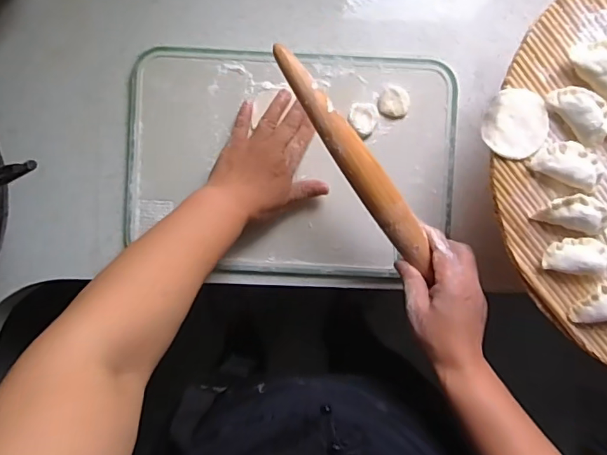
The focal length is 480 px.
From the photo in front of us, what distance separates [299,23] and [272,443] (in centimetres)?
44.1

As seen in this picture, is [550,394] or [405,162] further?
[550,394]

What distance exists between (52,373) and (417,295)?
1.008 ft

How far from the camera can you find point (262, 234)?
55.2 centimetres

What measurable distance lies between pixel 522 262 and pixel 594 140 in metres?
0.125

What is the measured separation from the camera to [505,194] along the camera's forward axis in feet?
1.423

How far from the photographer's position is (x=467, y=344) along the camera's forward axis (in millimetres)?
424

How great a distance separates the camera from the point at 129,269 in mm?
373

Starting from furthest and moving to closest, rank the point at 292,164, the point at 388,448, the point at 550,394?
the point at 550,394, the point at 292,164, the point at 388,448

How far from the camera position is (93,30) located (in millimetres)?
551

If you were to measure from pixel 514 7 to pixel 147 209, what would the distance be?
0.482 metres

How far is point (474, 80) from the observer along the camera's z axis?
0.553 metres

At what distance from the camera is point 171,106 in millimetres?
550

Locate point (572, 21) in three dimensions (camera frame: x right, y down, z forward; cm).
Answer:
(24.1, -18.4, 43.0)

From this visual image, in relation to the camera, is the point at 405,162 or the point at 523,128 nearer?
the point at 523,128

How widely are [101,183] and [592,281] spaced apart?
1.696 ft

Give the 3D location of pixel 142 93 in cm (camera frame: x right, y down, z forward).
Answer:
(-18.4, -15.4, 54.8)

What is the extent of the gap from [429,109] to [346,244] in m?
0.180

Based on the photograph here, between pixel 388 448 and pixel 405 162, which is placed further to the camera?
pixel 405 162

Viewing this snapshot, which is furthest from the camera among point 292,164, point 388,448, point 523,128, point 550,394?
point 550,394

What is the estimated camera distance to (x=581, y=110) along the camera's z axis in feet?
1.351

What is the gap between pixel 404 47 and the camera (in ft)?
1.822

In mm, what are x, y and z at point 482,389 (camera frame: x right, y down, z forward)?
(155, 140, 415)
